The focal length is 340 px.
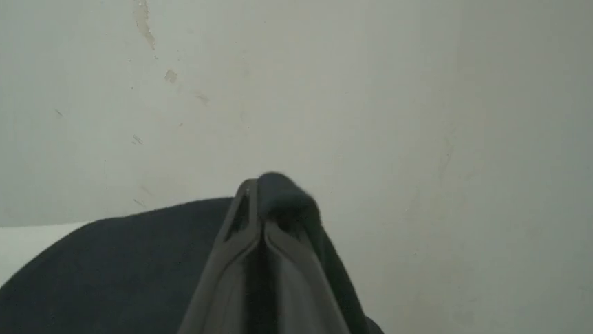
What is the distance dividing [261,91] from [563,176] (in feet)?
1.148

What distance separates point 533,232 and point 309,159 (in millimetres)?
271

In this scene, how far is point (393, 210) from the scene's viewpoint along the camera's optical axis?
0.433 m

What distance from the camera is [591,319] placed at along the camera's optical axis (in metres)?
0.446

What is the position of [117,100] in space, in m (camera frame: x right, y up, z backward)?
(-0.239, 0.088, -0.427)

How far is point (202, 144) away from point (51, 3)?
0.874 ft

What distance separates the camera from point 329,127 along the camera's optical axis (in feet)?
1.343

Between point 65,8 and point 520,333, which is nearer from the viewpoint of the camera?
point 65,8

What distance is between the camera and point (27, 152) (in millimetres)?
469

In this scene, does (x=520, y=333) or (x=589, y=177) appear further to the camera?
(x=520, y=333)

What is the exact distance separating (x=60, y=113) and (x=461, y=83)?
1.678ft

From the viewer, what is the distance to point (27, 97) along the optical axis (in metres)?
0.440

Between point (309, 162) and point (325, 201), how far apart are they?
5.4 cm

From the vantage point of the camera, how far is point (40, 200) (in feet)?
1.624

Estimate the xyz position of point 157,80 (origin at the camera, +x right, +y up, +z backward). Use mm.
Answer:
(-177, 109, -413)

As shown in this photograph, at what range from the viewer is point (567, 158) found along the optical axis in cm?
39.1

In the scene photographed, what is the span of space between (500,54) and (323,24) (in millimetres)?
186

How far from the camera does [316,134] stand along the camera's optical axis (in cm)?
41.4

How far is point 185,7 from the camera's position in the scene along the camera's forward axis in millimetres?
380

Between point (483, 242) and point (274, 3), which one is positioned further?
point (483, 242)

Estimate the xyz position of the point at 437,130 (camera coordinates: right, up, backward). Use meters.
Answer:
(0.156, 0.042, -0.397)
